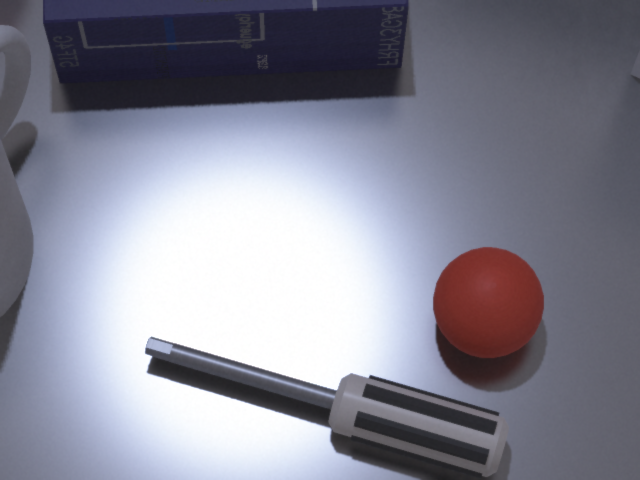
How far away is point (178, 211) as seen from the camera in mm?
810

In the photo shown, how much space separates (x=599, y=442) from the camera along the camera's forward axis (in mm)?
780

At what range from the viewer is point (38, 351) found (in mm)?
790

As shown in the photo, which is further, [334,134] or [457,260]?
[334,134]

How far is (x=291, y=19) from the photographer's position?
30.80 inches

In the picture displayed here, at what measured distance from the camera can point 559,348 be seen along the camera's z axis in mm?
793

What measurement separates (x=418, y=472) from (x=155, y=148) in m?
0.170

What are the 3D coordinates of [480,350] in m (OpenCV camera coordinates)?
(0.061, 0.042, 0.765)

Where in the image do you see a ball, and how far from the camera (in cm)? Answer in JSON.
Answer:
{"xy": [488, 302], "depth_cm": 75.5}

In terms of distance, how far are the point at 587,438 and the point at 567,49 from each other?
166 mm

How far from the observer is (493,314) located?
2.477 feet

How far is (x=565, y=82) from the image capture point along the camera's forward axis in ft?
2.725

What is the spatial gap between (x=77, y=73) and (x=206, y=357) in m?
0.134

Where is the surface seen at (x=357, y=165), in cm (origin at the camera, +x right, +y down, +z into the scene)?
(1.5, -3.0, 81.8)

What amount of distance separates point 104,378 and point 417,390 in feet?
0.403

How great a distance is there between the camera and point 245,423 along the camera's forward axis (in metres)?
0.781

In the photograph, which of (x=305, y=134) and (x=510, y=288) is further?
(x=305, y=134)
